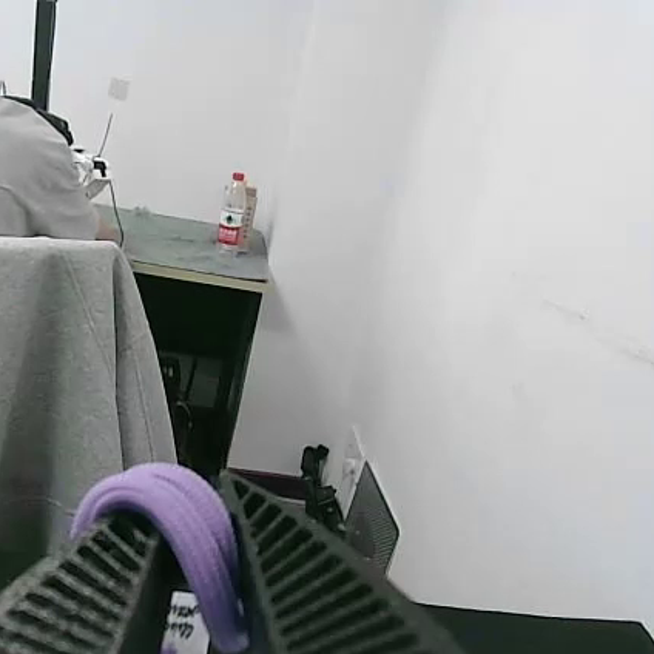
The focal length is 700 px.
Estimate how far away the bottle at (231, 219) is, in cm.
183.6
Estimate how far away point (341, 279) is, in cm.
181.6
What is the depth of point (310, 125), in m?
1.736
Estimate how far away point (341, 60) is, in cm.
168.1
